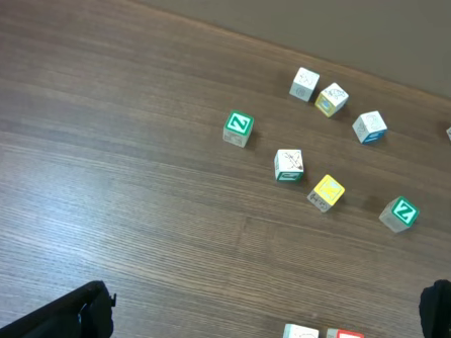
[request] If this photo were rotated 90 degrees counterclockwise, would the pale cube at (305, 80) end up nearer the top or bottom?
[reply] Top.
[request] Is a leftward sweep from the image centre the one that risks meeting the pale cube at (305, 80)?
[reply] No.
